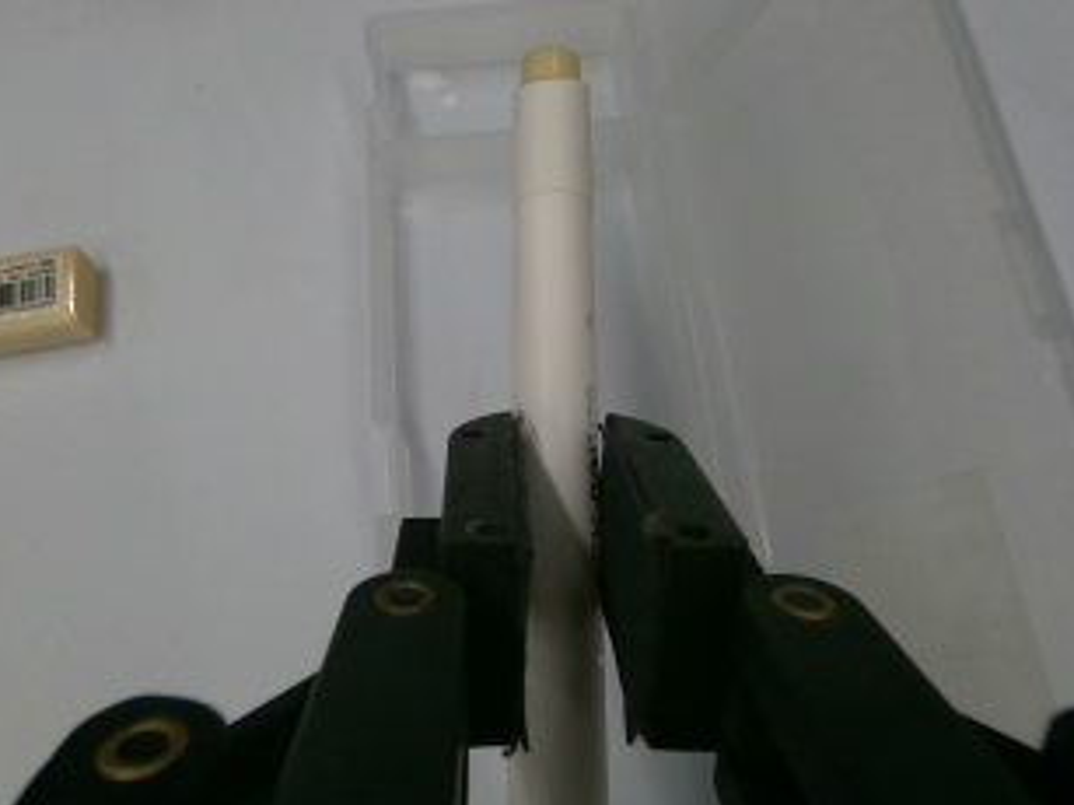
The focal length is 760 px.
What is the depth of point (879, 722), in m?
0.054
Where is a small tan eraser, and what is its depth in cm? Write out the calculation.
Pixel: (26, 295)
Opposite edges: (16, 258), (31, 348)
Size in pixels = sqrt((31 - 16)^2 + (348 - 258)^2) = 91 px
Actual size: about 2.4 cm
Depth = focal length * actual size / size in pixels = 760 * 2.4 / 91 = 20.0 cm
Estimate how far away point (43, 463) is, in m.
0.191
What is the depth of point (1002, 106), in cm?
20.8
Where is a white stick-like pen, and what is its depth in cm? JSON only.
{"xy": [557, 775], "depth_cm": 8.5}
